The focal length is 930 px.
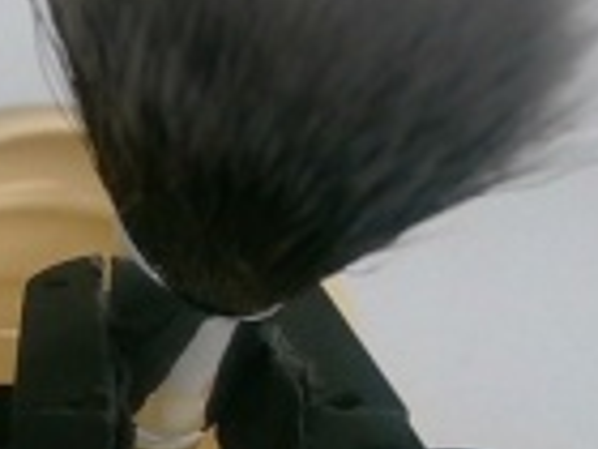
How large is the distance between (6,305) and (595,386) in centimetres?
19.0

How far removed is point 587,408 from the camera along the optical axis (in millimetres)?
308

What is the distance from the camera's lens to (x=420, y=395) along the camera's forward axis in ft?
0.941

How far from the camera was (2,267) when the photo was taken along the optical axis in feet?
0.669

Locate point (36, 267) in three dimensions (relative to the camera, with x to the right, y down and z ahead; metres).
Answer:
(-0.060, 0.010, 0.208)

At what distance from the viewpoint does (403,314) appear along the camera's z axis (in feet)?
0.981

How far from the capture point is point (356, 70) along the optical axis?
0.067 meters

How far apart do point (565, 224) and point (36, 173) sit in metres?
0.220

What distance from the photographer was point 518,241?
333mm

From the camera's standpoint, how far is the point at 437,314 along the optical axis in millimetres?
304

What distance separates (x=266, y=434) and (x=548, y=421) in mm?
229

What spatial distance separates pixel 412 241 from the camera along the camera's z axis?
31.5 cm

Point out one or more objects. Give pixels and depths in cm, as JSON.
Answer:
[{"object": "powder brush", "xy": [313, 40], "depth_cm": 6.6}]

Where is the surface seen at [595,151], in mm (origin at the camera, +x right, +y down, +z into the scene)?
(104, -26, 370)
